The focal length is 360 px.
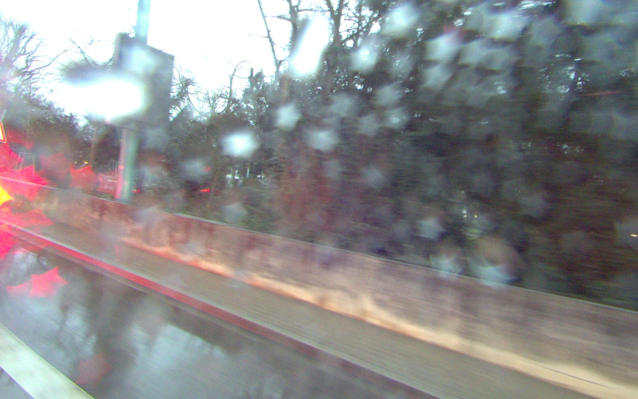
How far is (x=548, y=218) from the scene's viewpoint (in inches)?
204

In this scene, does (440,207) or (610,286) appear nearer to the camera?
(610,286)

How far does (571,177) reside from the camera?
15.9ft

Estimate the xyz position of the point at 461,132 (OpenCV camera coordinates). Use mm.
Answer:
(2474, -1122, 6151)

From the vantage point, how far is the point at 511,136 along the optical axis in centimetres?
522

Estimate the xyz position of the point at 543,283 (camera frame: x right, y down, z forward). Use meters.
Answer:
(3.26, 1.17, 5.08)

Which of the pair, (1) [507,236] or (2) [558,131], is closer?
(2) [558,131]

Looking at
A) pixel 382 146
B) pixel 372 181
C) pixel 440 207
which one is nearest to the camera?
pixel 440 207

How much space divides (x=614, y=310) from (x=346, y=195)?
411 cm

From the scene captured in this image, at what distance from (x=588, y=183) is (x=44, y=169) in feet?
74.2

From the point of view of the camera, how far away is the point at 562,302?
15.2 ft

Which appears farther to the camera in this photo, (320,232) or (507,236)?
(320,232)

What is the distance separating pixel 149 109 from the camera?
8.29 meters

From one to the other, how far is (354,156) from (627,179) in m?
4.12

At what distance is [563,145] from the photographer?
16.7 feet

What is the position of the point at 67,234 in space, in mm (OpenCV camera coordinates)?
(-5415, 735, 7853)

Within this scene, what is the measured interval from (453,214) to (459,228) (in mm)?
331

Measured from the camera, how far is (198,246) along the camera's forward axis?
6.03 m

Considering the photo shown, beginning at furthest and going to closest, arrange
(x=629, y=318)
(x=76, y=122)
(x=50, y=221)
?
1. (x=76, y=122)
2. (x=50, y=221)
3. (x=629, y=318)

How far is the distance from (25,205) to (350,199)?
9.46 metres

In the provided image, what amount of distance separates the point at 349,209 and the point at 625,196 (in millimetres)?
3968

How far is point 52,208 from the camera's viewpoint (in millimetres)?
9244

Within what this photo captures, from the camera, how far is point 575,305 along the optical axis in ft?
15.1
